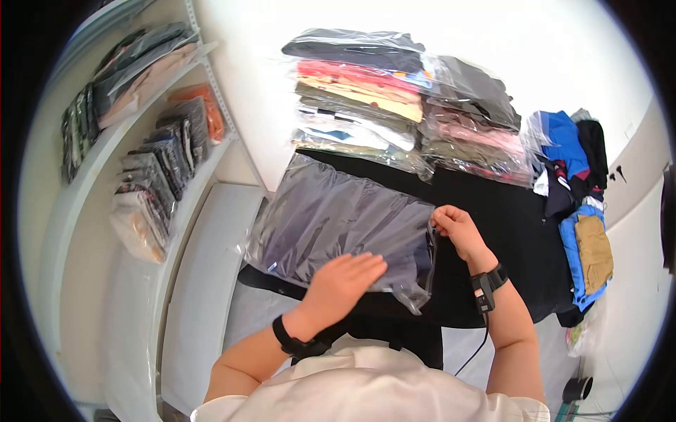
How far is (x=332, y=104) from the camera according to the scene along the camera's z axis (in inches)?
16.96

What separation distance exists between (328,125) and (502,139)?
1.453ft

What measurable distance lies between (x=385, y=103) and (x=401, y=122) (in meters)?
0.072

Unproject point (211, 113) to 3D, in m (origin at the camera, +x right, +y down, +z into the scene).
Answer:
(-0.542, -0.418, 0.650)

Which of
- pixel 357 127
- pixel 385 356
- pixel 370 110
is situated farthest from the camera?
pixel 357 127

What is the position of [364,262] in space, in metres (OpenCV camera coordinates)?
(0.024, 0.068, 0.335)

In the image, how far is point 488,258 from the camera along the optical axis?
31.2 centimetres

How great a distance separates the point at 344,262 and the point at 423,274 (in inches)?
5.64

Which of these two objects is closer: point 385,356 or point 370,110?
point 385,356

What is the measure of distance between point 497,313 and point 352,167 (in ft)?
1.622

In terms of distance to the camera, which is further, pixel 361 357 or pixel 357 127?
pixel 357 127

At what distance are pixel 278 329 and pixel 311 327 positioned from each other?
0.053 m

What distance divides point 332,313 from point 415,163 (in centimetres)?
39.9

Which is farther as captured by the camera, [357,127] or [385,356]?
[357,127]

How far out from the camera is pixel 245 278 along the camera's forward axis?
403 mm

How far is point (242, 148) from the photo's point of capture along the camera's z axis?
995 millimetres

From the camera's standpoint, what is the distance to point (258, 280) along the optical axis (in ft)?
1.276

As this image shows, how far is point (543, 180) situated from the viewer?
519 millimetres

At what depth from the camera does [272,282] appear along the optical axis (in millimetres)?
383

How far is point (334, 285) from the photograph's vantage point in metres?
0.300

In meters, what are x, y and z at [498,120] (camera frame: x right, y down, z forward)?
(0.344, -0.229, 0.373)

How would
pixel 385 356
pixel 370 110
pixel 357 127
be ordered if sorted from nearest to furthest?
pixel 385 356 < pixel 370 110 < pixel 357 127

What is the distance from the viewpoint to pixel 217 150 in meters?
0.733
